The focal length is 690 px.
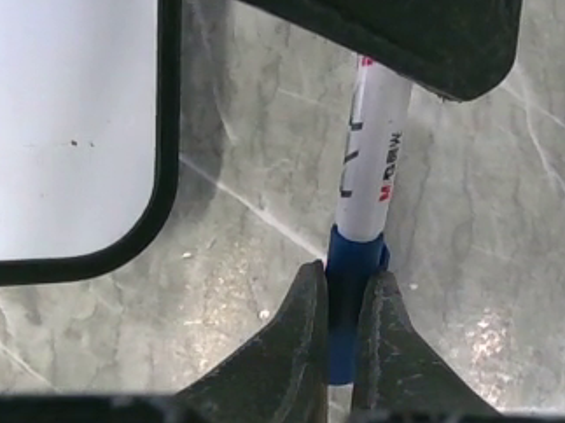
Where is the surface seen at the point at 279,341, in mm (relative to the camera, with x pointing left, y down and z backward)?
(0, 19, -103)

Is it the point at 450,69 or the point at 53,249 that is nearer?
the point at 450,69

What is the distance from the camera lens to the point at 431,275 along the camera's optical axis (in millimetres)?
195

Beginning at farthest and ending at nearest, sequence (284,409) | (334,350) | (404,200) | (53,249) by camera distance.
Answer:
1. (404,200)
2. (53,249)
3. (334,350)
4. (284,409)

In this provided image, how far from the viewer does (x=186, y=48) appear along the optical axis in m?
0.201

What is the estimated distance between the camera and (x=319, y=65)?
0.197 metres

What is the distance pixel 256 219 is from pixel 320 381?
0.377ft

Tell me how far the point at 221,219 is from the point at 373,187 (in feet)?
0.269

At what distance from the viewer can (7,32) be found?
0.525 ft

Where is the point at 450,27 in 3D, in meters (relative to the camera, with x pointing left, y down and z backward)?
(-0.026, -0.029, -0.103)

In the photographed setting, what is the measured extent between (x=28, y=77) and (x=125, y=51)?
0.073ft

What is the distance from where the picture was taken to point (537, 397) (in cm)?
19.2

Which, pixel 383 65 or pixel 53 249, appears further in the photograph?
pixel 53 249

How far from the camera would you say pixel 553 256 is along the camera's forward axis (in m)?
0.190

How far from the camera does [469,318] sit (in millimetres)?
194

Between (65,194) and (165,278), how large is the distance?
0.047 metres

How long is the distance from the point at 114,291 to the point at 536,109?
5.22 inches

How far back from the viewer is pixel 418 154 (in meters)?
0.194

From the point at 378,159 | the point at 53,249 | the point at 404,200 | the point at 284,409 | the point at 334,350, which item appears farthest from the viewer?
the point at 404,200

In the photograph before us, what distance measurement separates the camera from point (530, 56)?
0.189 m

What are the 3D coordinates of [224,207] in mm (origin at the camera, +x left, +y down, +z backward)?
(16, -1, -202)

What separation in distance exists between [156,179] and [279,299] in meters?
0.052

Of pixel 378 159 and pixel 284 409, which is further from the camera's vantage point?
pixel 378 159
